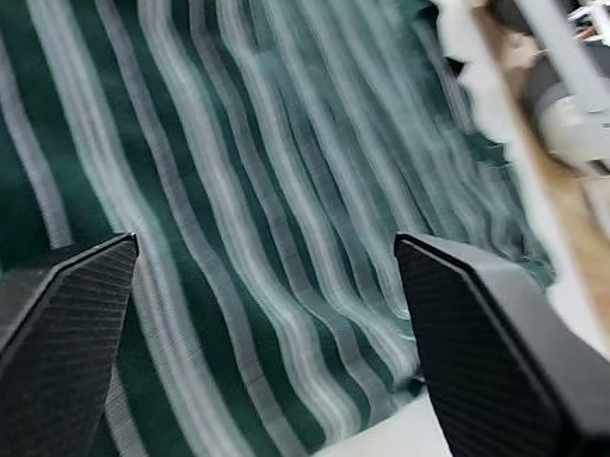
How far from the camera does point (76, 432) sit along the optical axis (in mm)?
71

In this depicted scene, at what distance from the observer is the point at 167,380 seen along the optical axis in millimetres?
109

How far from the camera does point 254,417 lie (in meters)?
0.122

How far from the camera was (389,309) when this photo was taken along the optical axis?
0.620 feet

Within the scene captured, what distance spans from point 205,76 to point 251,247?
70 millimetres

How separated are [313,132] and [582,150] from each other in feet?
1.283

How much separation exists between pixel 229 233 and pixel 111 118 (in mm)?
52

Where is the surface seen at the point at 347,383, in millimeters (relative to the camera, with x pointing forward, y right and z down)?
(149, 14, 53)

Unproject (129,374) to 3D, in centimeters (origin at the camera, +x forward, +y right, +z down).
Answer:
(10.5, -4.4, 3.7)

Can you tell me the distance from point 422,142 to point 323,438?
0.205 meters

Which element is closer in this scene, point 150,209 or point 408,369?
point 150,209

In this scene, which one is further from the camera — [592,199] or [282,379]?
[592,199]

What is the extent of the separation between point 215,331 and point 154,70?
9.2cm

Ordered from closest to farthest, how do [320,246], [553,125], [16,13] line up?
[16,13], [320,246], [553,125]

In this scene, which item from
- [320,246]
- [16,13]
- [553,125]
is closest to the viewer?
[16,13]

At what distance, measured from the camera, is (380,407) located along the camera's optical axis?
15.8 cm

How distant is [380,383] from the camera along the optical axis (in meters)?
0.162

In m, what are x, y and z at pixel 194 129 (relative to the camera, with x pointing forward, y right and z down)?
(0.148, -0.039, -0.035)

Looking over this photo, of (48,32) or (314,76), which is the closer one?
(48,32)

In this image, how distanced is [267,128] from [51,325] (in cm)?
13.0

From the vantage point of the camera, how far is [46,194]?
0.103 m

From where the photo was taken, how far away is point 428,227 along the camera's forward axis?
0.808 ft

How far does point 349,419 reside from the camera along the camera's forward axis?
0.473 ft
